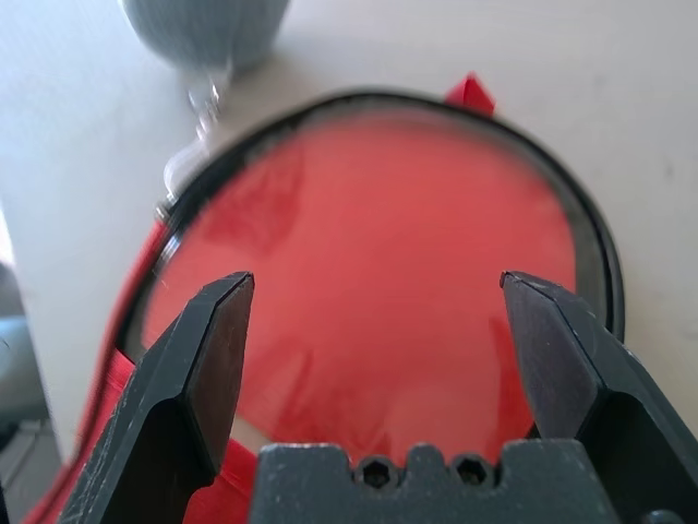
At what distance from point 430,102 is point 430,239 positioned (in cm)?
7.3

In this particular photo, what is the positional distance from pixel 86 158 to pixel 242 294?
190mm

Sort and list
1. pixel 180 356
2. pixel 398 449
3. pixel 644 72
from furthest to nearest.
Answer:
pixel 644 72
pixel 398 449
pixel 180 356

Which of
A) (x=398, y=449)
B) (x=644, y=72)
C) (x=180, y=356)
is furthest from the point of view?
(x=644, y=72)

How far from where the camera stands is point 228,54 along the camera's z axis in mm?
235

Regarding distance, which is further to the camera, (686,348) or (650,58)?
(650,58)

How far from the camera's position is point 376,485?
0.201ft

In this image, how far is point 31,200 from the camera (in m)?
0.231

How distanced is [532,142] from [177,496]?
0.635 feet

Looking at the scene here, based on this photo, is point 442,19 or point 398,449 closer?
point 398,449

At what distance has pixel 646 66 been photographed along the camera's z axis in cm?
21.8

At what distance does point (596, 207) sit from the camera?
0.588 feet

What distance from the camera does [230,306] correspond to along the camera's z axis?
0.101 m

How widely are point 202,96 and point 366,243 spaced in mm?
148

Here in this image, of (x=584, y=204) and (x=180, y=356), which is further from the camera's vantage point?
(x=584, y=204)

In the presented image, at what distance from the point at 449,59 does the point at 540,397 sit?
210mm

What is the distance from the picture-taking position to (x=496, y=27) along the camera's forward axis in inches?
9.86

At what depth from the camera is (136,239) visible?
8.41 inches

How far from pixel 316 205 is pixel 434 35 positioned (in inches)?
5.63

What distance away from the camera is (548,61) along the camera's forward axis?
0.231 metres

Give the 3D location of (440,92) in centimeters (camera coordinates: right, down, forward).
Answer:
(5.3, -9.2, 23.3)

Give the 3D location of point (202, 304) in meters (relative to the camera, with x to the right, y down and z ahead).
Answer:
(-0.032, 0.010, 0.097)

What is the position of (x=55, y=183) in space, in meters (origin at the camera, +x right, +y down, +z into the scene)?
(-0.159, -0.043, 0.235)
